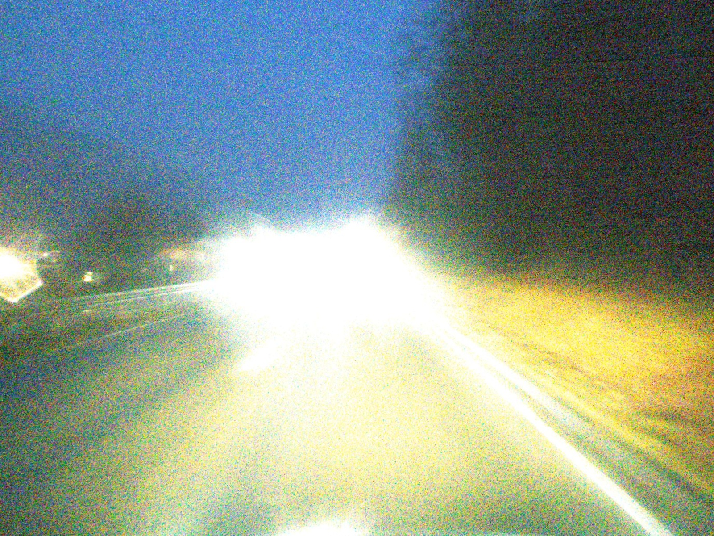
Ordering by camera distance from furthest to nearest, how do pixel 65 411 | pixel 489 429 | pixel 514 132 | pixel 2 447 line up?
1. pixel 514 132
2. pixel 65 411
3. pixel 489 429
4. pixel 2 447

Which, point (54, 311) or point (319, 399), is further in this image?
point (54, 311)

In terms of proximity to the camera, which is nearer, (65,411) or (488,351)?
(65,411)

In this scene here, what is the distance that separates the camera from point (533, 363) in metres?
10.3

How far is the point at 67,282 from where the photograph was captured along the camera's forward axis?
48.0 m

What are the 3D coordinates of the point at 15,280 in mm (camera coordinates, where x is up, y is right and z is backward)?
(-1089, -32012, -69145)

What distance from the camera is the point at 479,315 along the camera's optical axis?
66.0 feet

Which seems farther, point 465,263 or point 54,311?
point 465,263

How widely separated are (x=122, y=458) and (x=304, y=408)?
241 centimetres

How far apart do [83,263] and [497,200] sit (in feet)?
93.7

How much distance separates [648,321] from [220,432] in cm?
745

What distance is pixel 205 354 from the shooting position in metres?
12.1

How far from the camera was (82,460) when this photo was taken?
586cm

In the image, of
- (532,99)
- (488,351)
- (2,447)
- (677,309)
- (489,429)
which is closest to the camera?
(2,447)

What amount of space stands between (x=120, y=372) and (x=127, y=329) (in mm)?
6365

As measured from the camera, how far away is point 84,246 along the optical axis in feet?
192

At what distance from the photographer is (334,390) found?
8860 millimetres

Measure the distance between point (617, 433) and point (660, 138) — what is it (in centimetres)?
1191

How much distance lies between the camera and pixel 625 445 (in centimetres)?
605

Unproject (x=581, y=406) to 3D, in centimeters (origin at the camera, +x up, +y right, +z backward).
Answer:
(-138, 234, -743)

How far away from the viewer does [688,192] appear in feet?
48.8

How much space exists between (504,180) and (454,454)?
29112 millimetres

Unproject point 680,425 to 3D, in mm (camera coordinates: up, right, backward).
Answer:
(-1359, 2918, -6393)
